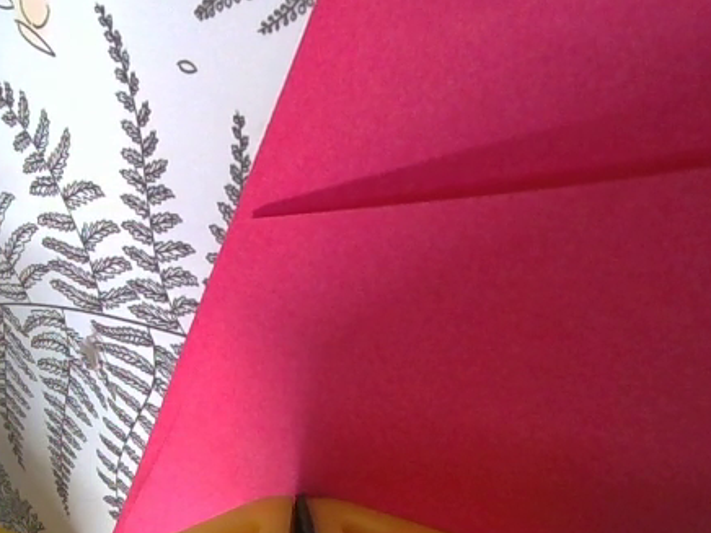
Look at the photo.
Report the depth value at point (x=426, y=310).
6.9 cm
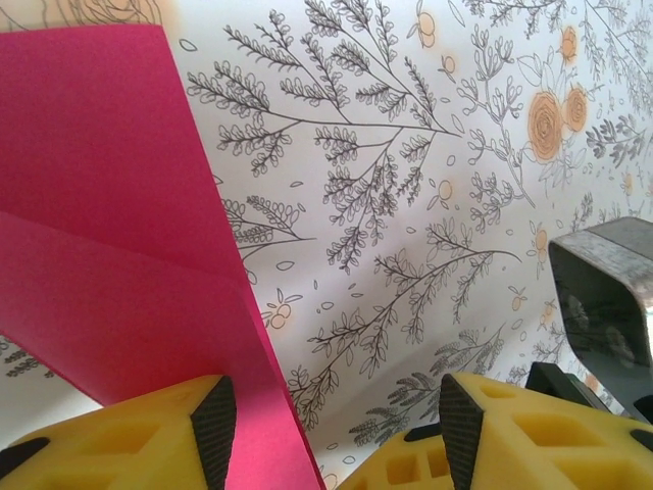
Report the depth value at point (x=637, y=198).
32.2 cm
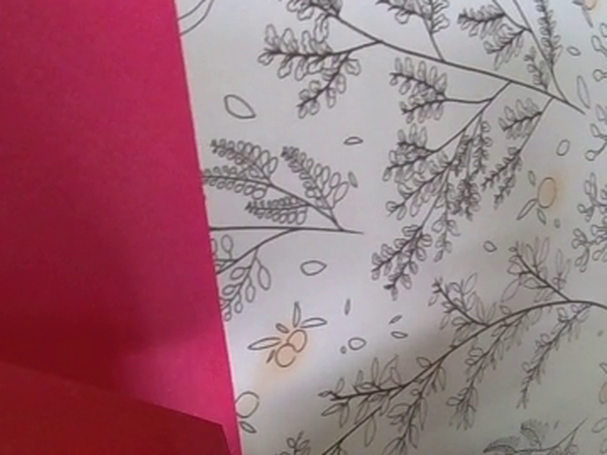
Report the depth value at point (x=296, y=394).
13.9 cm
